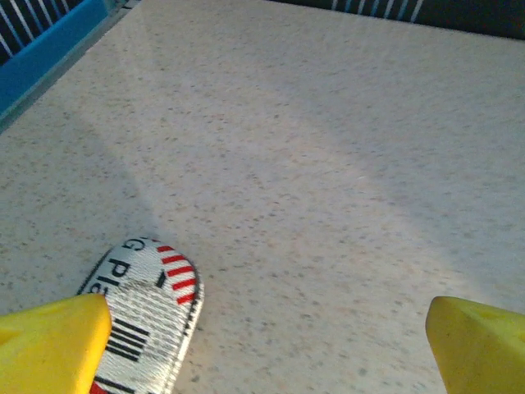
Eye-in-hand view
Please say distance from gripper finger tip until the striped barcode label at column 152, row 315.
9.1 cm away.
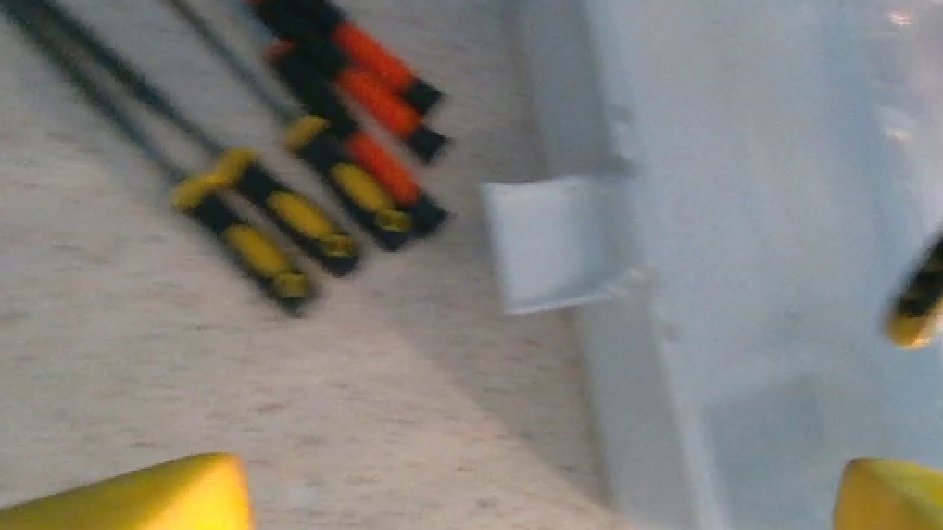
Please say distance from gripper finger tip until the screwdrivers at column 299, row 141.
20.6 cm away.
